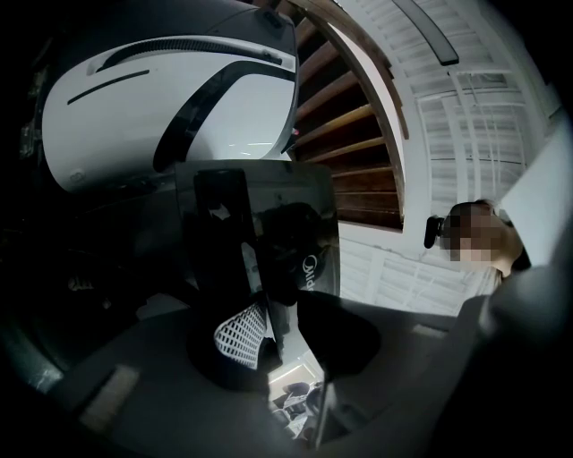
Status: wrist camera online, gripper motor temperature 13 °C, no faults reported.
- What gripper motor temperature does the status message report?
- 13 °C
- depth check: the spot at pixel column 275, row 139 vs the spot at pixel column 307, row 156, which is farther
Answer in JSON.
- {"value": "spot at pixel column 307, row 156"}
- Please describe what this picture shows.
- A dim fisheye view shows a glossy dark appliance, a white and black object, wooden stairs, and a person with a blurred face beneath a white ceiling.
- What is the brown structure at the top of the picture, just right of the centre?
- It is a set of wooden stairs.
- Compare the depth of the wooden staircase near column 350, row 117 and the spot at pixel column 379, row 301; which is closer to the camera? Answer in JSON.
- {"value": "wooden staircase near column 350, row 117"}
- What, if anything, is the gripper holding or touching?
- It is unclear in the dark image.
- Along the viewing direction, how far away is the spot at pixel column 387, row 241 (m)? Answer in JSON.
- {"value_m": 1.4}
